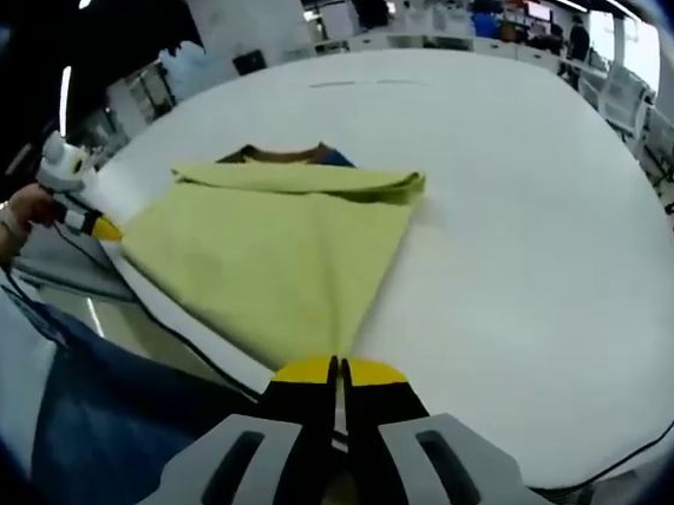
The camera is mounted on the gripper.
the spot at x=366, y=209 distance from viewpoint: 19cm.
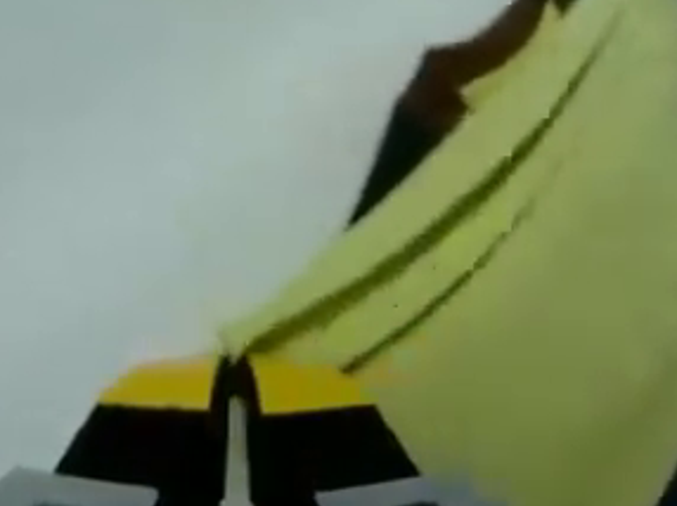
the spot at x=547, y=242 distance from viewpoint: 18cm.
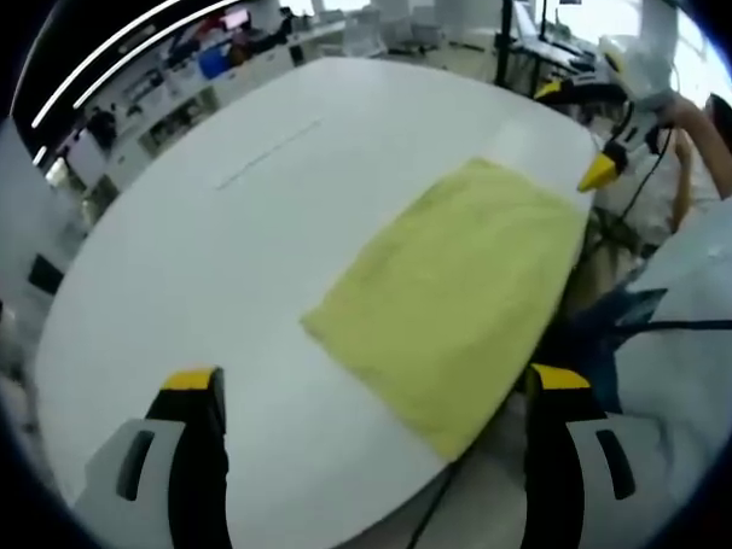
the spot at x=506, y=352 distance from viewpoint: 22cm.
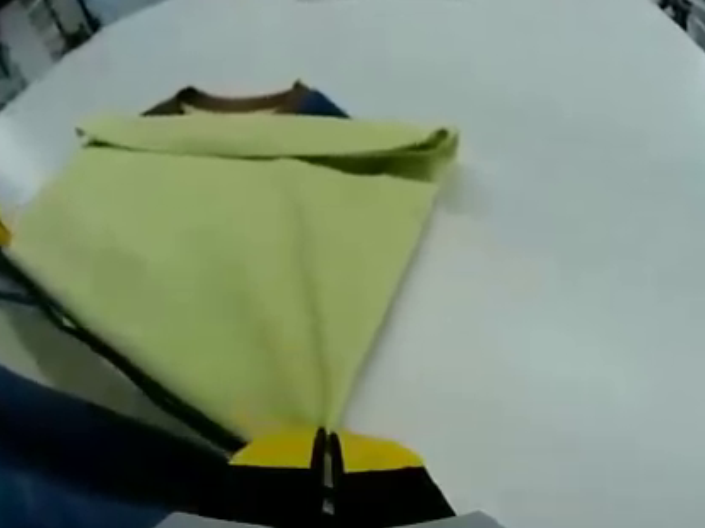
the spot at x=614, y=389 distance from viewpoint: 11cm.
